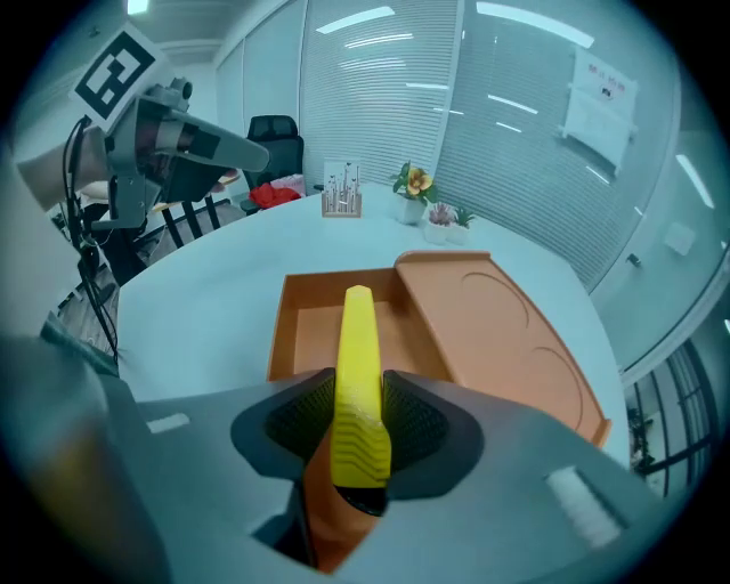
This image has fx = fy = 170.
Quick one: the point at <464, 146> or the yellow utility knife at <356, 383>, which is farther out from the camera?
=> The point at <464, 146>.
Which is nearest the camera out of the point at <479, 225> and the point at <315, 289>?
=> The point at <315, 289>.
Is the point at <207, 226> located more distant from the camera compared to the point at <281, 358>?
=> Yep.
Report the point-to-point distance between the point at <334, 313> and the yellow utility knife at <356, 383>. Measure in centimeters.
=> 10.9 cm.
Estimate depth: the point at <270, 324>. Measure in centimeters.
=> 18.4 cm.
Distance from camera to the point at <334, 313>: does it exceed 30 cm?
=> Nope.
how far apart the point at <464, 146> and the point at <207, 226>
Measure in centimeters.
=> 283.7 cm.
